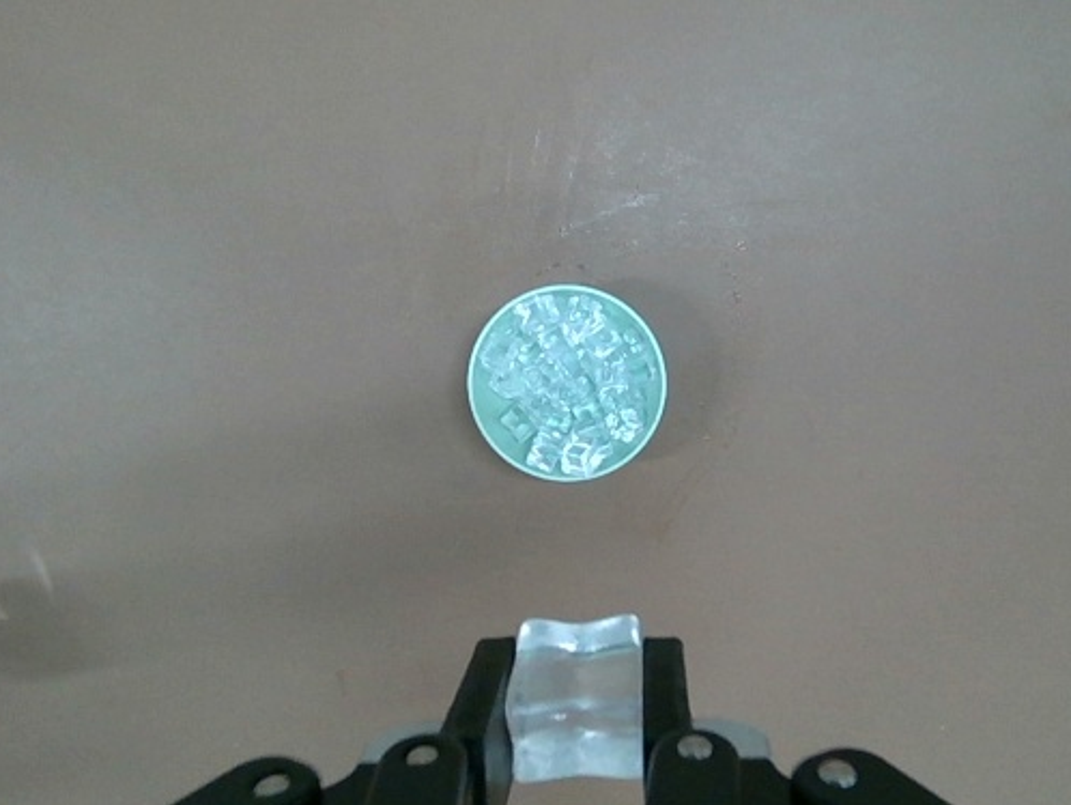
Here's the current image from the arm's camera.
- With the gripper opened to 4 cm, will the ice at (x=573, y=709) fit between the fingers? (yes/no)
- Yes.
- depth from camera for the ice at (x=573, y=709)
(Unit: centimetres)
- Its depth is about 13.9 cm.
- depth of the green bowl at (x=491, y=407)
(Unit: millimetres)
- Somewhere near 573 mm.
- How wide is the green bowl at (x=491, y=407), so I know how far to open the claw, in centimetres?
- 13.4 cm or so.
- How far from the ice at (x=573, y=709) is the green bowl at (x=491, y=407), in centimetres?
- 44.4 cm or so.
